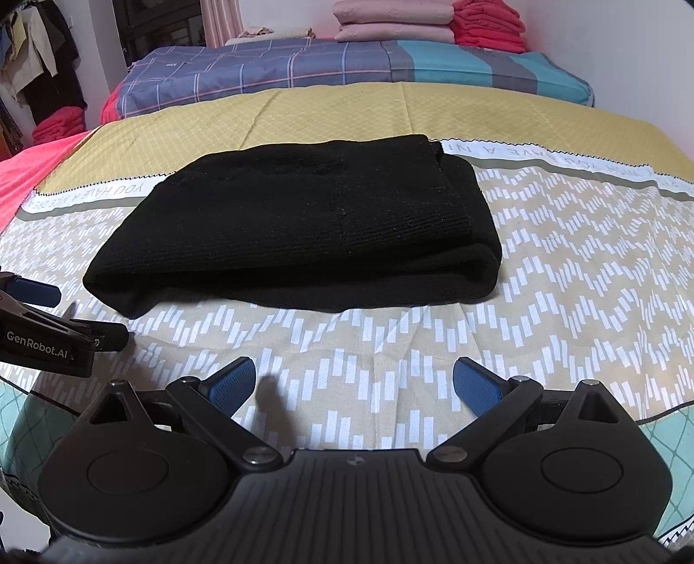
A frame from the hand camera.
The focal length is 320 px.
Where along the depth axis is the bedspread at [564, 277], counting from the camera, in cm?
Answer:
19.3 centimetres
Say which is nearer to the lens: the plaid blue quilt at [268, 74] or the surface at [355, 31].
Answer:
the plaid blue quilt at [268, 74]
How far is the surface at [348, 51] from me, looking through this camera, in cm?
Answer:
86.0 centimetres
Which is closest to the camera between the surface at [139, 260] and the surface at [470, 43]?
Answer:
the surface at [139, 260]
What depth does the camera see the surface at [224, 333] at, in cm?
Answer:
18.5 centimetres
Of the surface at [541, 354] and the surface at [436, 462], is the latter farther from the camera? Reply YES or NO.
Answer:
NO
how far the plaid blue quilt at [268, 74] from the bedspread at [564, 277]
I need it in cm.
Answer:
100.8 centimetres
